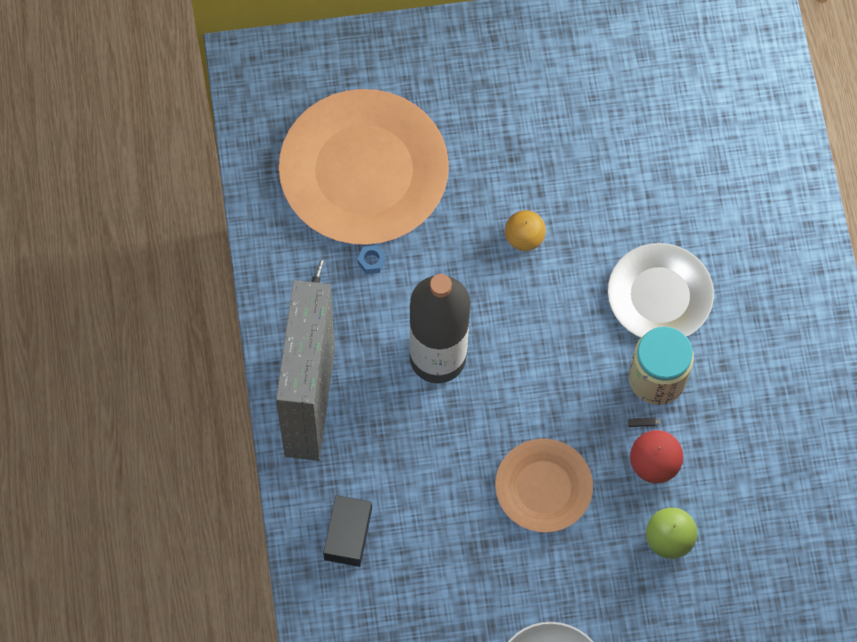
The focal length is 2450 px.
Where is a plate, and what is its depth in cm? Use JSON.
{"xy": [661, 290], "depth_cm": 381.5}
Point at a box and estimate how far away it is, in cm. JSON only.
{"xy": [306, 370], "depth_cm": 347.6}
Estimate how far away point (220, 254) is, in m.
4.77
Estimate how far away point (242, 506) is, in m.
4.60
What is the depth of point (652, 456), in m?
3.65
